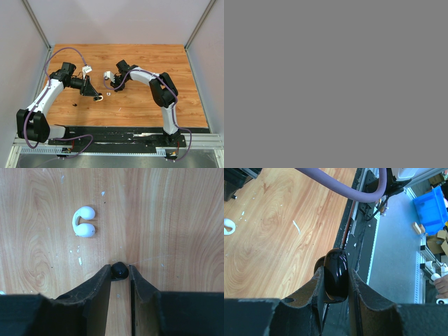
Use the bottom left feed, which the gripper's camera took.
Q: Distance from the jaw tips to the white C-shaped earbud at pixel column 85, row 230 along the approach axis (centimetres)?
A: About 1.8 cm
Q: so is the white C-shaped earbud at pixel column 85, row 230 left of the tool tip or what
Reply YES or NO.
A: YES
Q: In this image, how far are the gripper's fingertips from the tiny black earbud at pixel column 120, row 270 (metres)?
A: About 0.003 m
